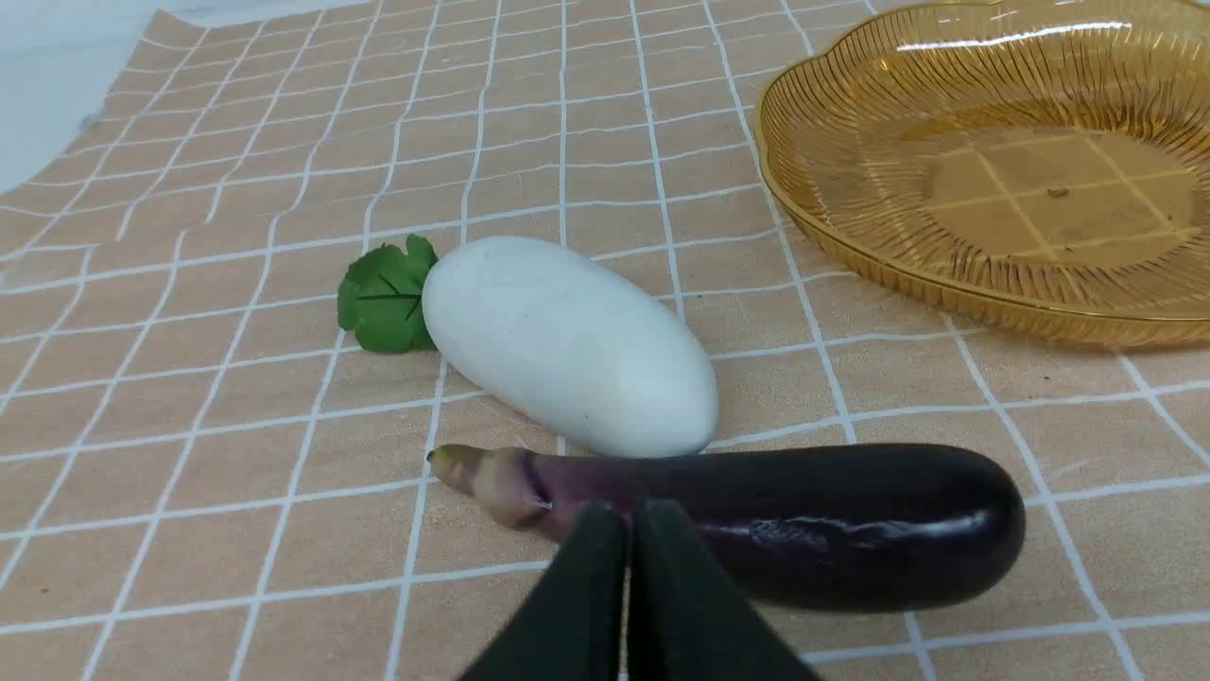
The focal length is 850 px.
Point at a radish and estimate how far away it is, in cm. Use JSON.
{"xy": [540, 323], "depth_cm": 27.4}
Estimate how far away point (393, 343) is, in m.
0.341
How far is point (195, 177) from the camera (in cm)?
49.2
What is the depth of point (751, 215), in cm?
38.7
